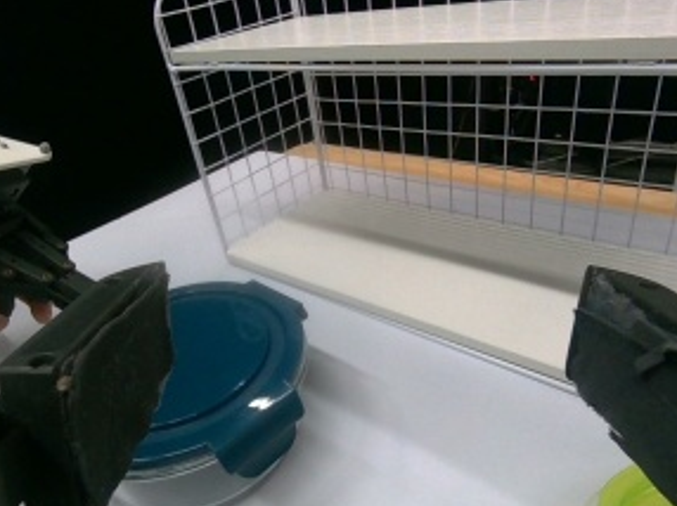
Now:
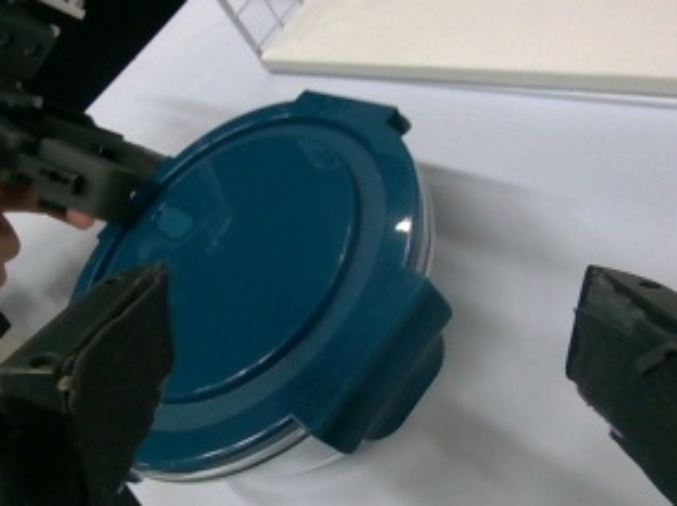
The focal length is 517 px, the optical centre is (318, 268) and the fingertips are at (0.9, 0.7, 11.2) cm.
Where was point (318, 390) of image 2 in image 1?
[221, 433]
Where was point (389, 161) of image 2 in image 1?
[291, 331]
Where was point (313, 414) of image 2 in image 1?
[218, 441]
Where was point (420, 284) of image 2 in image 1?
[292, 390]
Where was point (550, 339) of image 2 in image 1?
[358, 462]
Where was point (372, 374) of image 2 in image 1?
[255, 429]
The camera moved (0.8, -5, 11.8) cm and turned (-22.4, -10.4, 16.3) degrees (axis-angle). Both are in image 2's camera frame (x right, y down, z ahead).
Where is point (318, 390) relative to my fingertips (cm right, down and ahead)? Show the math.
In image 1: (221, 433)
Lens distortion: small
Corrected for the turn = (221, 433) rotated by (22.4, 10.4, -16.3) degrees = (337, 233)
Shift in y = 233 - 390 = -157 px
Pixels from centre = 233 - 268 = -35 px
Depth = (focal length * move down - pixels from centre * move ahead) / shift = (517 * (-5) - (-35) * 11.8) / (-157) = (-2585 - (-413)) / (-157) = -2172 / (-157) = 13.8 cm
Right of the camera = (x - centre x) * depth / focal length = (318 - 318) * 13.8 / 517 = 0.0 cm
Down from the camera = (y - centre y) * depth / focal length = (390 - 268) * 13.8 / 517 = 3.3 cm
Offset = (right, down, depth) - fingertips = (0.0, 3.3, 13.8) - (0.9, 0.7, 11.2) = (-0.9, 2.6, 2.6) cm
Between the fingers? no
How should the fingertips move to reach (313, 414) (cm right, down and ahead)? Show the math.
In image 1: (218, 441)
Lens distortion: small
Corrected for the turn = (218, 441) rotated by (22.4, 10.4, -16.3) degrees = (337, 241)
Shift in y = 241 - 414 = -173 px
Pixels from centre = 241 - 268 = -27 px
Depth = (focal length * move down - pixels from centre * move ahead) / shift = (517 * (-5) - (-27) * 11.8) / (-173) = (-2585 - (-318.6)) / (-173) = -2266.4 / (-173) = 13.1 cm
Right of the camera = (x - centre x) * depth / focal length = (313 - 318) * 13.1 / 517 = -0.1 cm
Down from the camera = (y - centre y) * depth / focal length = (414 - 268) * 13.1 / 517 = 3.7 cm
Offset = (right, down, depth) - fingertips = (-0.1, 3.7, 13.1) - (0.9, 0.7, 11.2) = (-1.0, 3.0, 1.9) cm
Between the fingers? no
